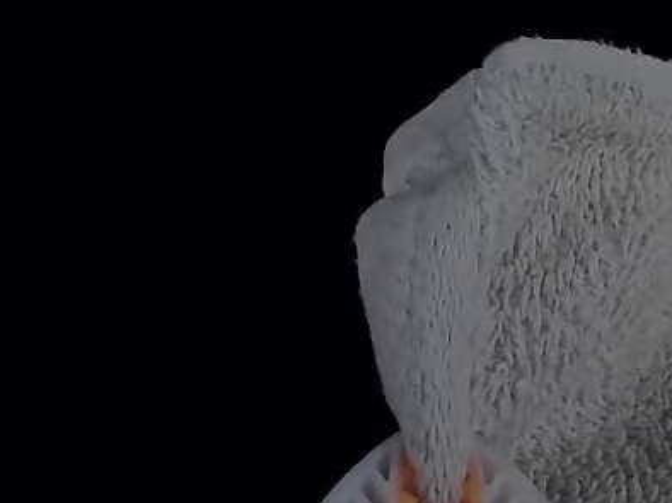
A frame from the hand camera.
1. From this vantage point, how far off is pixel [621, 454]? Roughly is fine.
0.15 m.
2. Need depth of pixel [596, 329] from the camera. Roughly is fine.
0.15 m.
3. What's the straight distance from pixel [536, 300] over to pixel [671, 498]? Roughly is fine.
0.04 m.
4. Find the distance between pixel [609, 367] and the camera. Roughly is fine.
0.15 m.
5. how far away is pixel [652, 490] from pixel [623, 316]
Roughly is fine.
0.03 m.
